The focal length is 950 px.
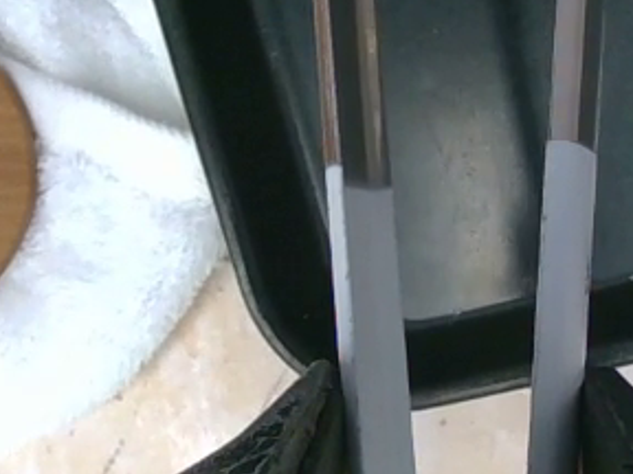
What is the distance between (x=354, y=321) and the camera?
0.433 ft

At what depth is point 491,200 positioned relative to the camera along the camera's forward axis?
0.237 m

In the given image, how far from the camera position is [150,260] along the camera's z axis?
255 millimetres

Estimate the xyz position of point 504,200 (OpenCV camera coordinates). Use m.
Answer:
(0.048, -0.009, 0.236)

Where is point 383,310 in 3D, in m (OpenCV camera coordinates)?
(0.010, 0.010, 0.133)

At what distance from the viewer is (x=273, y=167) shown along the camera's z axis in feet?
0.808

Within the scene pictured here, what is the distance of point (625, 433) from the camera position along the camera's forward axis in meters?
0.106

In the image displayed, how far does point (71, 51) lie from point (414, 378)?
121 millimetres

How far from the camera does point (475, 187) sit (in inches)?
9.38

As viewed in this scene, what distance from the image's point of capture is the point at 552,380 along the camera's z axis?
12.5 cm

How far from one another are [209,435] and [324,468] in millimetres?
169

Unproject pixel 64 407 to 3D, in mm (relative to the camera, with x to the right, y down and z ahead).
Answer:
(-66, 46, 272)

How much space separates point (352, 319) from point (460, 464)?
134 millimetres

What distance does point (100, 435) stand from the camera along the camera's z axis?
0.941ft

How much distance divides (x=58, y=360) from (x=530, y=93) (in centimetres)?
14.2

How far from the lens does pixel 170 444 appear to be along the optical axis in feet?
0.919

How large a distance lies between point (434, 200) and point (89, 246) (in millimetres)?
90
